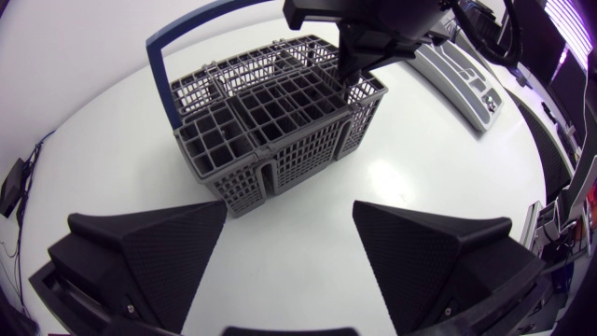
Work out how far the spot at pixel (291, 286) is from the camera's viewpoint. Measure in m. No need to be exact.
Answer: 0.21
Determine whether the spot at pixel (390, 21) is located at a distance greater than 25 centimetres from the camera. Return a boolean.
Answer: false
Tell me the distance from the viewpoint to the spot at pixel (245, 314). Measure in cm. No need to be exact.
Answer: 19
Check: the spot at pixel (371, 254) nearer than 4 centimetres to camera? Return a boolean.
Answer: false
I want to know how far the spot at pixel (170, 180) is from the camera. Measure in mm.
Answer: 276
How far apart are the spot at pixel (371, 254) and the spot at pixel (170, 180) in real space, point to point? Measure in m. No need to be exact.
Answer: 0.29
